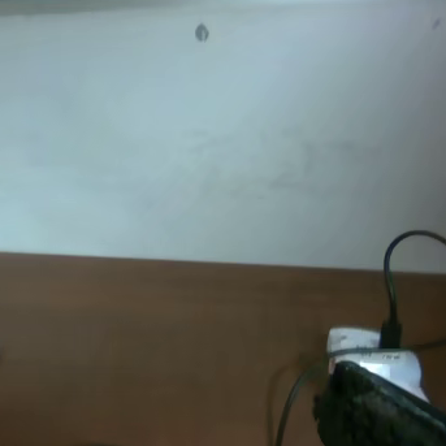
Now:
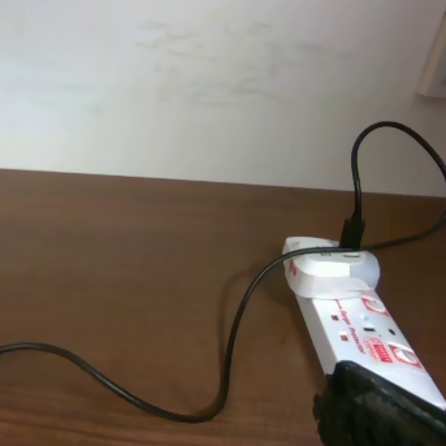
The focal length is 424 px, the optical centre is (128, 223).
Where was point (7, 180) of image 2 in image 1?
[68, 267]
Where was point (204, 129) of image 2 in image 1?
[247, 218]
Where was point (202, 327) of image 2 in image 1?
[251, 423]
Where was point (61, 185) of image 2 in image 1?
[117, 271]
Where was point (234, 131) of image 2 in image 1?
[276, 220]
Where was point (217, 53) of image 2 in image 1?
[256, 153]
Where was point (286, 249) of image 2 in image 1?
[330, 343]
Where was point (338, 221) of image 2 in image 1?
[380, 311]
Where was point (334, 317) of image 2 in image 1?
hidden
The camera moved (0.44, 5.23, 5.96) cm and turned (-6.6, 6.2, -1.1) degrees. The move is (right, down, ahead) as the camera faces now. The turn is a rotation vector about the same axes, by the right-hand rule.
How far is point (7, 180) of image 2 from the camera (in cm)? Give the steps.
Same point in image 1: (68, 267)
Lens distortion: small
Without the rotation = (68, 267) rotated by (6.6, -6.2, 1.1) degrees = (20, 217)
Shift in y = 217 − 180 = 37 px
Pixels from centre = 217 − 223 = -6 px
Depth = (focal length × move down − pixels from centre × move ahead) ÷ shift = (424 × 5.23 − (-6) × 5.96) ÷ 37 = (2217.52 − (-35.76)) ÷ 37 = 2253.28 ÷ 37 = 60.9 cm
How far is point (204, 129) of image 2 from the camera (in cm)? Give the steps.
Same point in image 1: (247, 218)
Lens distortion: small
Without the rotation = (247, 218) rotated by (6.6, -6.2, 1.1) degrees = (200, 171)
Shift in y = 171 − 129 = 42 px
Pixels from centre = 171 − 223 = -52 px
Depth = (focal length × move down − pixels from centre × move ahead) ÷ shift = (424 × 5.23 − (-52) × 5.96) ÷ 42 = (2217.52 − (-309.92)) ÷ 42 = 2527.44 ÷ 42 = 60.2 cm
